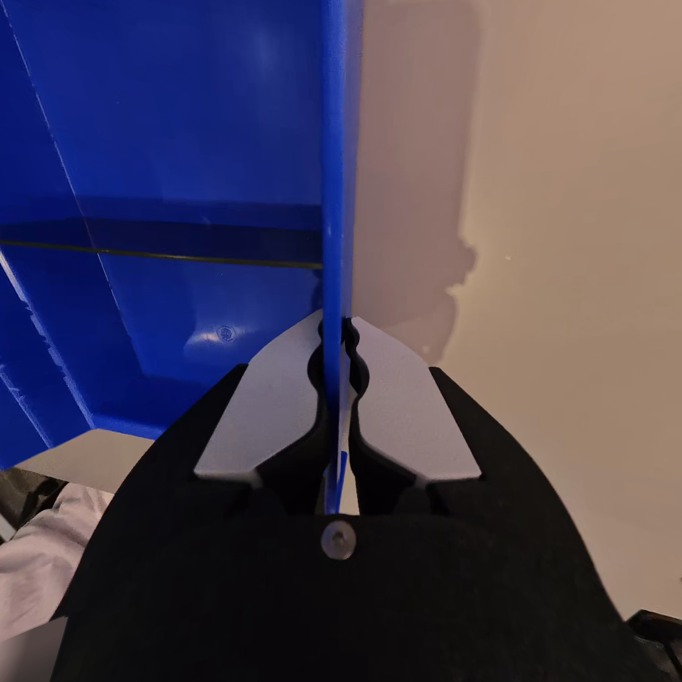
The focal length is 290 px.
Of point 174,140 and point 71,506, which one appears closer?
point 174,140

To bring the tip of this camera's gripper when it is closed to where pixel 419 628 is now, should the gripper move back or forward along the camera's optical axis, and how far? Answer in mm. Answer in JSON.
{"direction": "back", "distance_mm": 103}

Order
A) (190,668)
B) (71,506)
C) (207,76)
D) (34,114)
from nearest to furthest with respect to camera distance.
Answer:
1. (190,668)
2. (207,76)
3. (34,114)
4. (71,506)

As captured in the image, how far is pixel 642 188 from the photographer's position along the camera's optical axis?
0.129 m

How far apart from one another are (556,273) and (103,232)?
0.271 meters

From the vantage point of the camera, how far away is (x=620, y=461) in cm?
19.7

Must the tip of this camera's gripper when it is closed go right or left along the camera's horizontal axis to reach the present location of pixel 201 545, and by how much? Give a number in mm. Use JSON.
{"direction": "left", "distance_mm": 23}

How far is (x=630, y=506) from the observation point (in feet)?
0.698

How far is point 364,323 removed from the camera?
0.382ft

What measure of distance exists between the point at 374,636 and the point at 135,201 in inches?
8.79

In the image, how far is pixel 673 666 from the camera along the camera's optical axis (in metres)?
1.179

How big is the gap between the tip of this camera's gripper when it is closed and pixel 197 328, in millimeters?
122

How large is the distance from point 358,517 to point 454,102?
166mm

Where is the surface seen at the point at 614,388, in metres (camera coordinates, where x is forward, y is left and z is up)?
(0.174, -0.166, -0.029)

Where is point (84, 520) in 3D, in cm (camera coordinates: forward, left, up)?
(45.5, 40.9, -28.6)

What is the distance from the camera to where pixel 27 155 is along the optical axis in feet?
0.525

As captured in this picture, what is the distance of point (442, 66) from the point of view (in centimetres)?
12.4

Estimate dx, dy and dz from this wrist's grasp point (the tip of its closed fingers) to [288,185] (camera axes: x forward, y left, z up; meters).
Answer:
(0.010, 0.027, 0.073)

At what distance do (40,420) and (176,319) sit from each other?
0.106m

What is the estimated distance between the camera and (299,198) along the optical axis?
15.4 centimetres

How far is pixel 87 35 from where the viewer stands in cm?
13.7

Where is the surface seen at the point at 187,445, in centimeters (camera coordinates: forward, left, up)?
(6.8, 3.6, -2.5)

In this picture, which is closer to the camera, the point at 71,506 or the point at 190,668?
the point at 190,668

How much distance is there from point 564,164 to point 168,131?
197 mm

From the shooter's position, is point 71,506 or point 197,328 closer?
point 197,328

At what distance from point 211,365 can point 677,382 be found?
29.9 cm

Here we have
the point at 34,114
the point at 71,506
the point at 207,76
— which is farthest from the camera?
the point at 71,506
